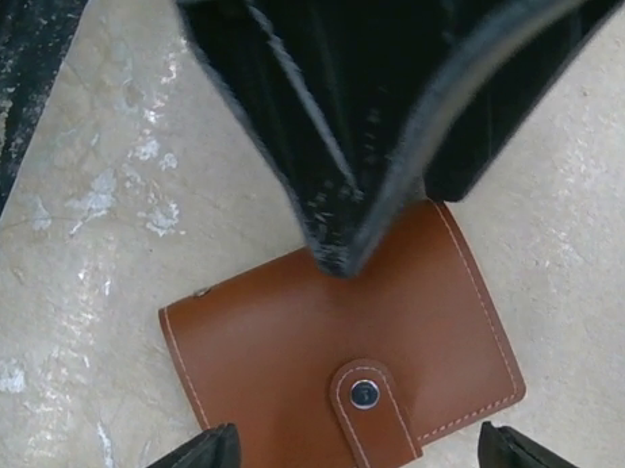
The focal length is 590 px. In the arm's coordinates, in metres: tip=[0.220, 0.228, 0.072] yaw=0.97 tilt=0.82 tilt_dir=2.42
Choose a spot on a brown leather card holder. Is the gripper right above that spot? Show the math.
Brown leather card holder: pixel (346, 367)
Spot straight below the gripper: (345, 390)
Error right in the image ~ 0.000 m
Error up in the image ~ 0.007 m
Image right, in the arm's axes = (cos(yaw), sin(yaw)) = (cos(0.97), sin(0.97)) = (0.565, 0.825)
Image up, in the arm's axes = (-sin(yaw), cos(yaw)) = (-0.825, 0.565)
Move = error right * image right + error up * image up = 0.000 * (0.565, 0.825) + 0.007 * (-0.825, 0.565) = (-0.006, 0.004) m
Target = tip + move = (0.220, 0.228) + (-0.006, 0.004) = (0.214, 0.232) m
Distance to move = sqrt((-0.006)**2 + 0.004**2) = 0.007 m
Lined up (within 0.02 m)? 0.007 < 0.02, so yes
